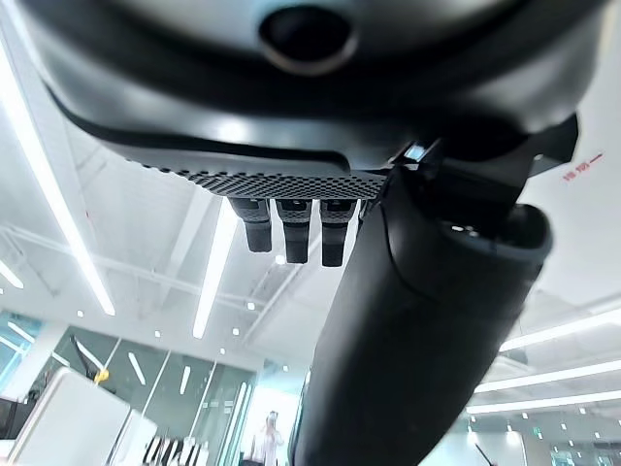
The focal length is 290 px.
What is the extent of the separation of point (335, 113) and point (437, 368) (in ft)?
0.18

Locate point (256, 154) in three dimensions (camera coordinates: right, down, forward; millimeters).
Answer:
(-14, -18, 60)

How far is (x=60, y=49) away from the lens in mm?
43

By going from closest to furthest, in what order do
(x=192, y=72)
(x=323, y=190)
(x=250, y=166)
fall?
(x=192, y=72)
(x=250, y=166)
(x=323, y=190)

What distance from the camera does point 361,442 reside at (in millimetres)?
75

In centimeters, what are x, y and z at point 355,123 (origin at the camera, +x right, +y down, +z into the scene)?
(0.5, -2.0, 4.9)

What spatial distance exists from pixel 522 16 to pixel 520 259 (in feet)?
0.12

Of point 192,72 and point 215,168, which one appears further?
point 215,168

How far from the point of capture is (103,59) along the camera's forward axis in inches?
1.78

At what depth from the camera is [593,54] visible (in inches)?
1.56

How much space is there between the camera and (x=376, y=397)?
0.231ft

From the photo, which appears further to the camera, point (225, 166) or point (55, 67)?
point (225, 166)

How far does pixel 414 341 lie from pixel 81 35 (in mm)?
79

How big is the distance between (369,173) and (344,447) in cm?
7.2

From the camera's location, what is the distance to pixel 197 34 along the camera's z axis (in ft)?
0.14

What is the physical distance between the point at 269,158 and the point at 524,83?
4.4cm

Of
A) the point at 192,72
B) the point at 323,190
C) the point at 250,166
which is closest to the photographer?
the point at 192,72

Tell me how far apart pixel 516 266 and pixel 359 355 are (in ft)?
0.12

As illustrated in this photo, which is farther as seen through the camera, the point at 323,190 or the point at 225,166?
the point at 323,190

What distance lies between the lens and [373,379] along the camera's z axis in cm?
6.9

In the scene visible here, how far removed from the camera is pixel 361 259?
0.07 meters

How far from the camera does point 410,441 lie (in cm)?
7.2

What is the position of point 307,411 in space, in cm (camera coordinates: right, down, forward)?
(-0.5, 4.8, 8.5)
